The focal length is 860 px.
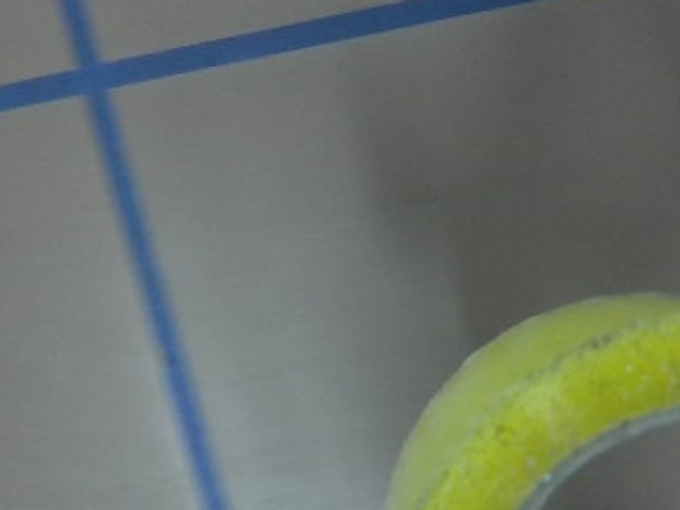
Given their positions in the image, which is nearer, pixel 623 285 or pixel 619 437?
pixel 619 437

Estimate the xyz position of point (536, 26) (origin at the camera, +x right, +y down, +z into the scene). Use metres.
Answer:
(0.076, -0.087, 0.332)

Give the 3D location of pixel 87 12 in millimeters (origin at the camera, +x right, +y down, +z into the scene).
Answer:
(-97, -93, 339)

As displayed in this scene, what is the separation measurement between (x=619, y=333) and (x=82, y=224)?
262mm

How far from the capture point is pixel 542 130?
0.335 meters

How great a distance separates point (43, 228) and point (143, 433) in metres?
0.092

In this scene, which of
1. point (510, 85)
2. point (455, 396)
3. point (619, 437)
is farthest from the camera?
point (510, 85)

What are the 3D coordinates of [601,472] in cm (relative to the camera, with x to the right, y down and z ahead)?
(10.8, 8.9, 34.5)

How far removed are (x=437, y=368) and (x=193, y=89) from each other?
0.146 metres

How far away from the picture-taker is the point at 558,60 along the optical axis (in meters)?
0.333

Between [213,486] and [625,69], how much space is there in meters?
0.235

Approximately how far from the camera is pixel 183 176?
1.124 feet

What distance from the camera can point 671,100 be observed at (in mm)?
332

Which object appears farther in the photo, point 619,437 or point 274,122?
point 274,122

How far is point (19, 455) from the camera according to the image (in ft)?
1.162

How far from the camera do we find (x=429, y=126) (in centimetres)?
33.7

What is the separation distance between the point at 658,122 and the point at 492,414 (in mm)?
239

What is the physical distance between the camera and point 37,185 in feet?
1.133

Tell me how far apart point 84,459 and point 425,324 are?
15.2 centimetres

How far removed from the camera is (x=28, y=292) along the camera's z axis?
34.9 centimetres

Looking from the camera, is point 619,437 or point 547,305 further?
point 547,305

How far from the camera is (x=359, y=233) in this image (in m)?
0.342

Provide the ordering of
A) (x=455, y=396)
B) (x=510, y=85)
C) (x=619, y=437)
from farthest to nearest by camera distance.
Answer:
(x=510, y=85) > (x=455, y=396) > (x=619, y=437)
